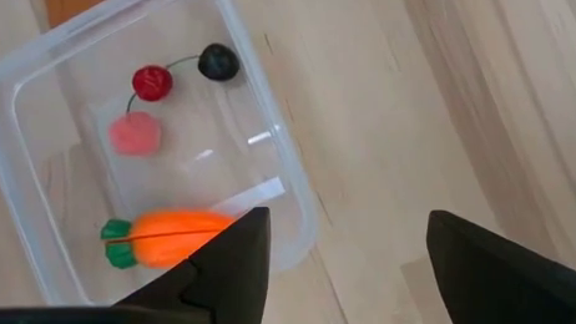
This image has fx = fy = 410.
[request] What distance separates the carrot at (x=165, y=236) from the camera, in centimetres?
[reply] 25.4
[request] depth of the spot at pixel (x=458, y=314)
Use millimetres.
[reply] 91
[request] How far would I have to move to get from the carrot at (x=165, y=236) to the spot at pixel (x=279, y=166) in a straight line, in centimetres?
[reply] 8.5
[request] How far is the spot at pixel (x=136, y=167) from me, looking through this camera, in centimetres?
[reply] 29.9
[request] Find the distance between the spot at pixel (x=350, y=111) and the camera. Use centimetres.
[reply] 26.6
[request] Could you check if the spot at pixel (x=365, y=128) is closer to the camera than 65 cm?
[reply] Yes
